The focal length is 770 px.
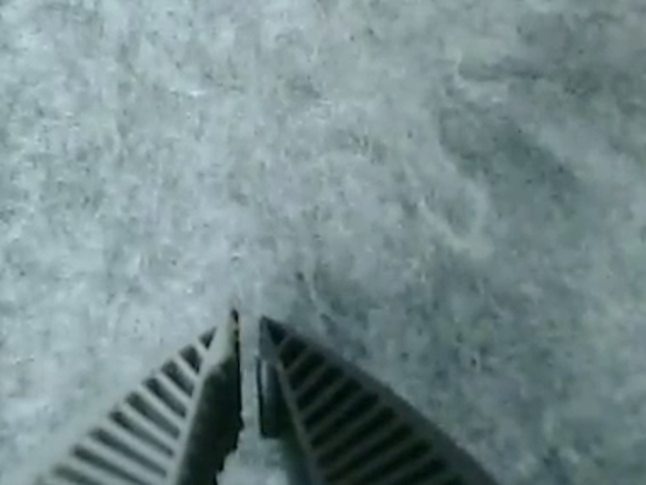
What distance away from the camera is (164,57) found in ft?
0.539

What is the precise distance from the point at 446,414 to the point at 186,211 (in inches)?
2.52

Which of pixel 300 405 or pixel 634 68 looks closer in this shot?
pixel 300 405

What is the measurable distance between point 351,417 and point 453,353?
0.158ft

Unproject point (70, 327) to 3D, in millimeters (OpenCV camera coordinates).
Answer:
(-48, 16, 146)

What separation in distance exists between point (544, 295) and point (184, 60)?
3.49 inches

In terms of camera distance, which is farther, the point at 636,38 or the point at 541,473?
the point at 636,38

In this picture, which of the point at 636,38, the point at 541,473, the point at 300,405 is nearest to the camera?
the point at 300,405

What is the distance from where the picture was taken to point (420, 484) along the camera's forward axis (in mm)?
90

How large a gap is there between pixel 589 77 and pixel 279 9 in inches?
2.62

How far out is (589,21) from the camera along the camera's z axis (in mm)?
162

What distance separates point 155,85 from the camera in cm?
16.2

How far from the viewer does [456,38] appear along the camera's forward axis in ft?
0.531

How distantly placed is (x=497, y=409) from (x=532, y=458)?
0.010 m

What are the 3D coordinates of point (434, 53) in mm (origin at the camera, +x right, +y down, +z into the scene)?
(23, -40, 161)

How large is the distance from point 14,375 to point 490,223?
95 mm

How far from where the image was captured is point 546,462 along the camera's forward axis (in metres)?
0.139

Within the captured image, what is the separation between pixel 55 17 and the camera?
168 mm

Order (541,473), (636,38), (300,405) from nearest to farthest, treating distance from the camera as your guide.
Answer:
(300,405), (541,473), (636,38)

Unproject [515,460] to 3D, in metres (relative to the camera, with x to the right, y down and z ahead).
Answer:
(0.035, 0.039, 0.139)

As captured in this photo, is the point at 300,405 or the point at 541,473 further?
the point at 541,473

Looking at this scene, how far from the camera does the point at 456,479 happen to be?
0.089 m

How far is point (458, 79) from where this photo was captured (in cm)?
15.9
